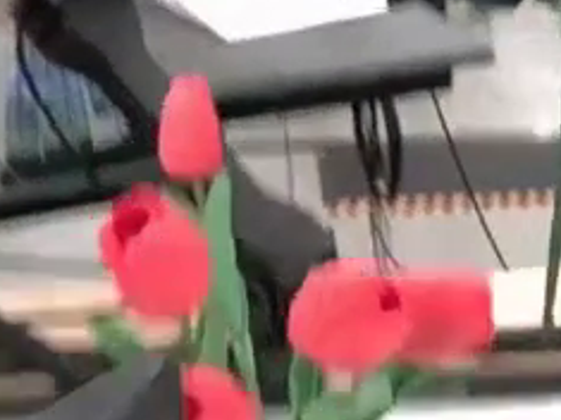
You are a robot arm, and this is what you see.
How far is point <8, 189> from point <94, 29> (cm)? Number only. 31.0
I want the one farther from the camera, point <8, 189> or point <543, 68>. point <543, 68>
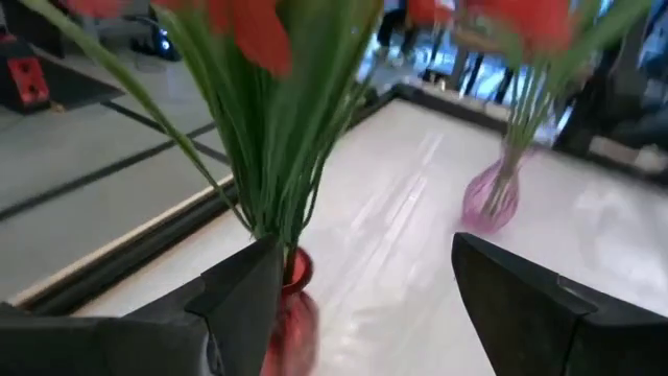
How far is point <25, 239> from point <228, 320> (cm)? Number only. 170.2
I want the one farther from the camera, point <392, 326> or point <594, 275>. point <594, 275>
